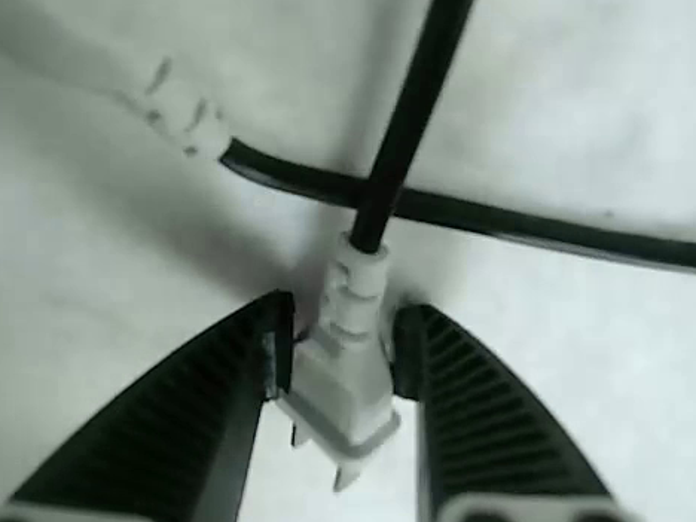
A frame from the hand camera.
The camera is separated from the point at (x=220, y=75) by 9.2 cm.
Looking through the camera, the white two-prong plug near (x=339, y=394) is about 12.1 cm away.
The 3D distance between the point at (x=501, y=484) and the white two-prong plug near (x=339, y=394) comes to 4.0 cm.
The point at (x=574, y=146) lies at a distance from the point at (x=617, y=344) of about 4.4 cm.
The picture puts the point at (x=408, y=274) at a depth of 11.5 cm.
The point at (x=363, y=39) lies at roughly 8.7 cm from the camera.
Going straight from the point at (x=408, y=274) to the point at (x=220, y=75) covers 4.6 cm.
